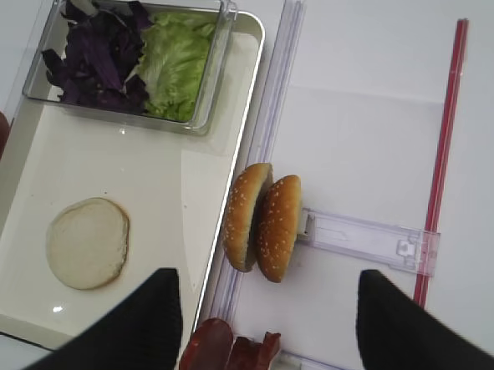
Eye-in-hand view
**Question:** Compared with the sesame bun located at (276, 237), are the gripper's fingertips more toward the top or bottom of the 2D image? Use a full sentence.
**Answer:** The gripper's fingertips are nearer the bottom of the 2D image than the sesame bun located at (276, 237).

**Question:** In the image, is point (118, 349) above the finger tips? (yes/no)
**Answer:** No.

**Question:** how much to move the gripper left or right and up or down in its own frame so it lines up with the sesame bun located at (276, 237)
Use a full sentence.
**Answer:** To line the gripper up with the sesame bun located at (276, 237) in its own frame, it should move 0.006 metres to the right and 0.074 metres down.

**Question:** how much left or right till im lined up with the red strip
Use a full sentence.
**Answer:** Taken left-right from the claw, the red strip is located 0.185 metres to the right.

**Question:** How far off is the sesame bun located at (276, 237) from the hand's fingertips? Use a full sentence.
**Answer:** The Euclidean distance from the gripper fingertips to the sesame bun located at (276, 237) is 0.189 metres.

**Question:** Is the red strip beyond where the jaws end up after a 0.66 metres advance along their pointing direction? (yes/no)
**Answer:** no

